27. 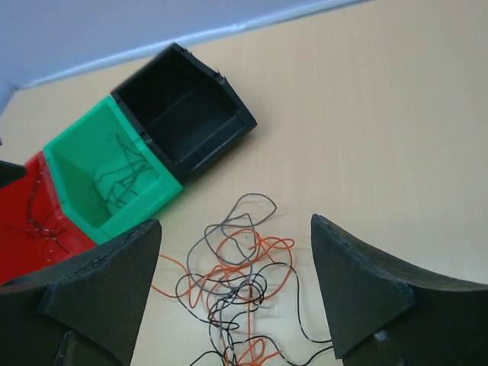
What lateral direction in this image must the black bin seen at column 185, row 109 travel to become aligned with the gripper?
right
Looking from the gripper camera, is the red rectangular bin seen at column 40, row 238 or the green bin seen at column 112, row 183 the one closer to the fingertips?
green bin
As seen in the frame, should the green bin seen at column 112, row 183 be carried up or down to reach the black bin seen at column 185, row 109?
up
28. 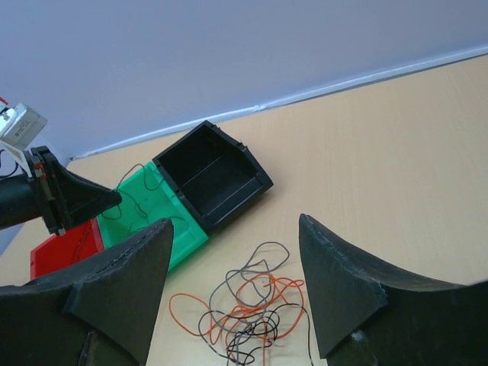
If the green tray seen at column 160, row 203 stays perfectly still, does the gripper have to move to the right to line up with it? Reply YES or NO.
NO
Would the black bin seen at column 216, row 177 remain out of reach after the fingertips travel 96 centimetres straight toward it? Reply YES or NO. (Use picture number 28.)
NO
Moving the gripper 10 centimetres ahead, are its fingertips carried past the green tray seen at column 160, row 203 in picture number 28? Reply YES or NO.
NO
